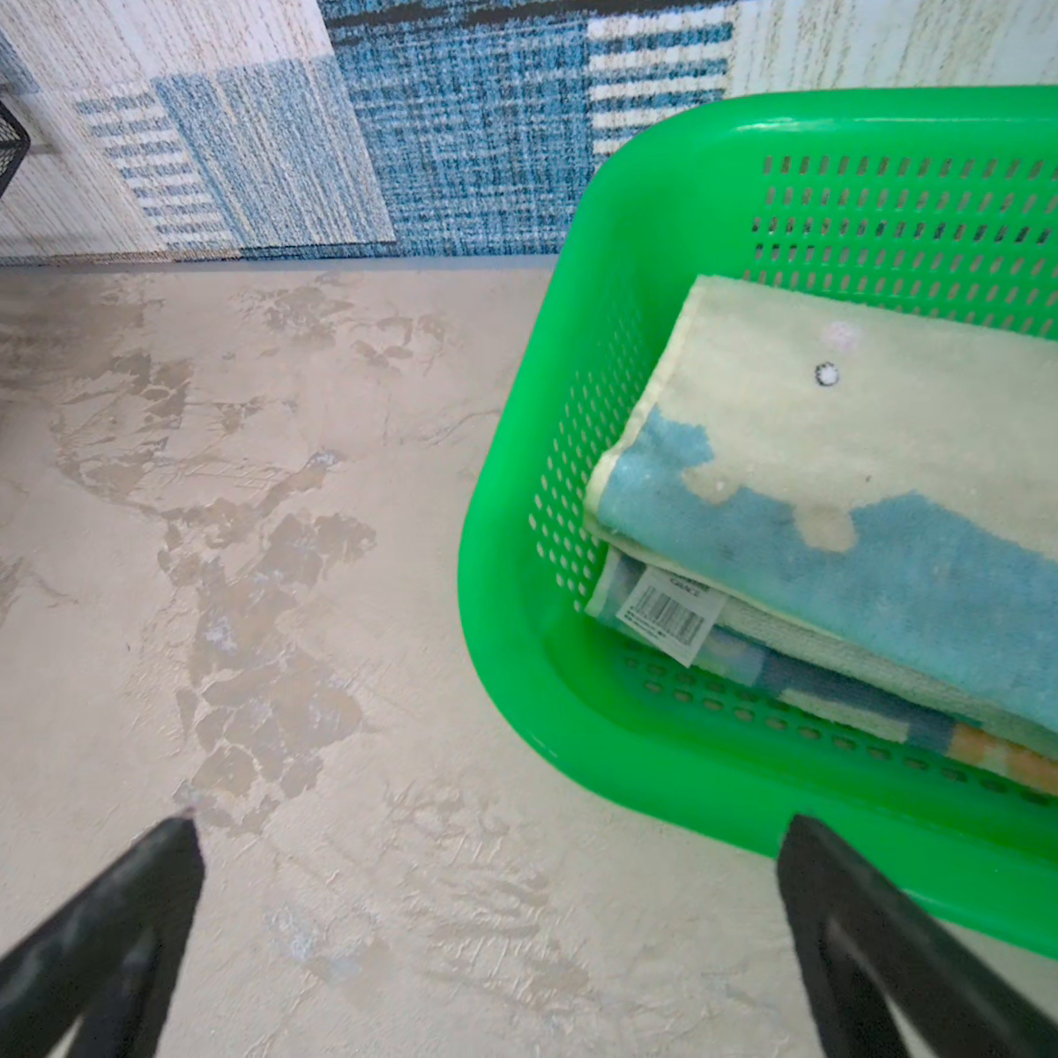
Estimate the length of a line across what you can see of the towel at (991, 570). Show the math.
True size ≈ 13.3 cm
Edges: (955, 714), (1049, 341)
Apparent size = sqrt((1049 - 955)^2 + (714 - 341)^2) = 385 px
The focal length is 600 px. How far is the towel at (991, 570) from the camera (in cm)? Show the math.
Depth = focal length * true size / apparent size = 600 * 13.3 / 385 = 20.7 cm
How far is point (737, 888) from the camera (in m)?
0.21
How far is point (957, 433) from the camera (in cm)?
21.4
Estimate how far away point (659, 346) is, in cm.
29.6
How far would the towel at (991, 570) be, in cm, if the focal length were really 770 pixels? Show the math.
Depth = focal length * true size / apparent size = 770 * 13.3 / 385 = 26.6 cm
